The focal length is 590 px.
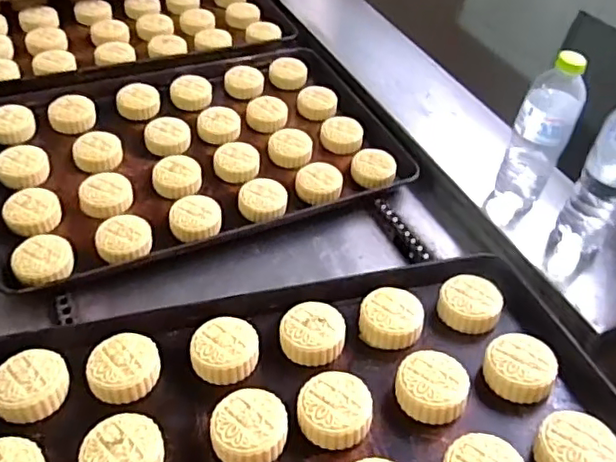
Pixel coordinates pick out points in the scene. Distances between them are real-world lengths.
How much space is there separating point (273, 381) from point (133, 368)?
0.459ft

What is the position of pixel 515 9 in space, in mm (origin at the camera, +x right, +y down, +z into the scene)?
(581, -621, 1630)

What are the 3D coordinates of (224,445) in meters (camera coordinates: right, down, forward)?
(-0.071, 0.183, 0.517)

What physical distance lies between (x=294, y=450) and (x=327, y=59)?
745 millimetres

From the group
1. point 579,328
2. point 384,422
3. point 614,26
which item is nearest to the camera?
point 384,422

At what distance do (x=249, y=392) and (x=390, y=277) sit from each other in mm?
214

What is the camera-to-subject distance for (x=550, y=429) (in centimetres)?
52.4

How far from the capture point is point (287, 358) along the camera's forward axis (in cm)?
62.4

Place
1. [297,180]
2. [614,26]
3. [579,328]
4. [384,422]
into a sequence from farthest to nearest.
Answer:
[614,26] > [297,180] > [579,328] > [384,422]

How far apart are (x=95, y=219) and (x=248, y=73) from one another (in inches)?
15.46

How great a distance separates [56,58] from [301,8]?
52.5 centimetres

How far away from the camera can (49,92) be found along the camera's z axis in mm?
984

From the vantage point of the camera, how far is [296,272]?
80.0cm

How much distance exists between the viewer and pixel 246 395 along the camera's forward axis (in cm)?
55.1

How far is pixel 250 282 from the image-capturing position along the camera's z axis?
2.594 ft

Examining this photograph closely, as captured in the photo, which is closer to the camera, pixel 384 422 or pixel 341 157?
pixel 384 422

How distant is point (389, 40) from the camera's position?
1.17 metres

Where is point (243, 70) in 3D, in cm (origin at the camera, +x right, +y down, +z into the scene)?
(-11.4, -28.5, 104.0)

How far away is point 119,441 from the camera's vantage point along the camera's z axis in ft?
1.68

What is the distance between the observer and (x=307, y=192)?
84.9 centimetres

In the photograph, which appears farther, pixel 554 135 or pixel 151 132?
pixel 151 132

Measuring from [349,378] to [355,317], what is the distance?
9.9 centimetres

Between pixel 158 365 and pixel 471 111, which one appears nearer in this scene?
pixel 158 365
